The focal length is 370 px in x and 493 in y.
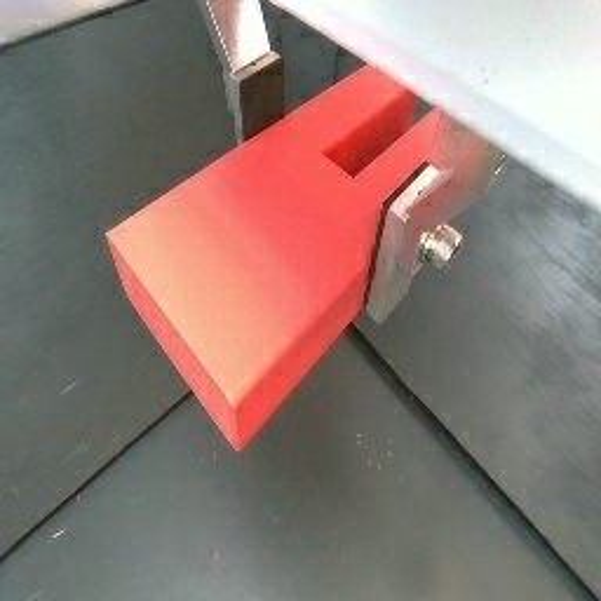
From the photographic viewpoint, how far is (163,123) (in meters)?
0.270

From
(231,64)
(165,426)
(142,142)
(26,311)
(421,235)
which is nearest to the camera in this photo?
(421,235)

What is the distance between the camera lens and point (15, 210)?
22.8cm

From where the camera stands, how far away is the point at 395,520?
0.867 feet

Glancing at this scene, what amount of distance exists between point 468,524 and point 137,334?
264 mm

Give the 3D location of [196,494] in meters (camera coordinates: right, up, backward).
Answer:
(-0.071, -0.104, -0.266)

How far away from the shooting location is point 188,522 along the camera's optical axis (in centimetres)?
25.7

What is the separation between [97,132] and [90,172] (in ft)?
0.069

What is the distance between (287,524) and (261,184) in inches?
7.58

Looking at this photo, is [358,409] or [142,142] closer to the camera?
[142,142]

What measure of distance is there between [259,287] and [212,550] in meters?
0.192

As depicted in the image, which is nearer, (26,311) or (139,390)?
(26,311)

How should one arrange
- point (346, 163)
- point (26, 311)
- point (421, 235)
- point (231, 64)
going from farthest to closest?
point (26, 311)
point (346, 163)
point (231, 64)
point (421, 235)

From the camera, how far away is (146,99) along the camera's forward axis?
26.3cm

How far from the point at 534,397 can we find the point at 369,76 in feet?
0.670

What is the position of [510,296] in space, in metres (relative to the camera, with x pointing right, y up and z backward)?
(0.161, 0.003, -0.270)

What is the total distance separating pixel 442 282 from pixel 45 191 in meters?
0.288

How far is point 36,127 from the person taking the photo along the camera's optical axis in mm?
231

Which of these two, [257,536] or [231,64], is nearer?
[231,64]

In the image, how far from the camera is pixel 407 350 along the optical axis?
0.997 ft

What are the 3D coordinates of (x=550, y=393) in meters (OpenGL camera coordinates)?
(0.181, -0.048, -0.256)

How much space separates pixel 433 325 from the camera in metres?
0.295

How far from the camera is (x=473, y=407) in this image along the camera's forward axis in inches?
10.97
